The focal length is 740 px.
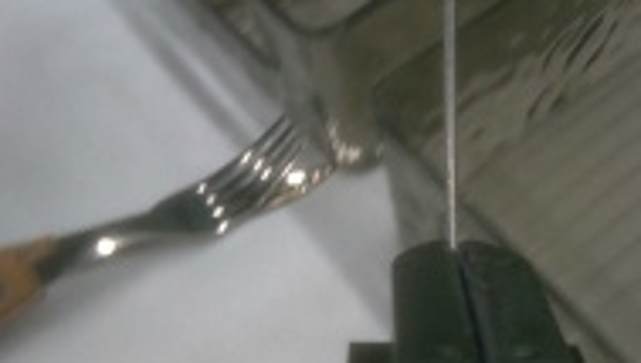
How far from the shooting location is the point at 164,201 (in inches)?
11.08

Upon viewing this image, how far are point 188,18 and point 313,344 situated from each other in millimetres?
164

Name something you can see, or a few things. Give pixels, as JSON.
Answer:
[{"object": "blade-thin strip", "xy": [445, 45]}]

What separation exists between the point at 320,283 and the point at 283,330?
0.021 metres

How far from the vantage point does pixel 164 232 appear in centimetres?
27.4

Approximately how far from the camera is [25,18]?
0.353 metres

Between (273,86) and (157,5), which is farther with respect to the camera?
(157,5)

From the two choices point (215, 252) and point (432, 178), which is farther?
point (215, 252)

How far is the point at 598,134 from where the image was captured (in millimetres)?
268

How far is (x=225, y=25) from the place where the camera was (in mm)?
288

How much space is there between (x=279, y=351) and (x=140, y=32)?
16.4 centimetres

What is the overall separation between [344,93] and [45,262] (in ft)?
0.391

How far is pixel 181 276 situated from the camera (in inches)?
10.59

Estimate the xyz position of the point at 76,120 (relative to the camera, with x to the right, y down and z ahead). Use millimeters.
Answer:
(-99, -24, 316)

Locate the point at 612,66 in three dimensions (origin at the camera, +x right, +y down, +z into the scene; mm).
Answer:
(113, -45, 280)

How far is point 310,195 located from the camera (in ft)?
0.913

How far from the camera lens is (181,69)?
0.322m

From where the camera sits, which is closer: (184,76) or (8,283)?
(8,283)
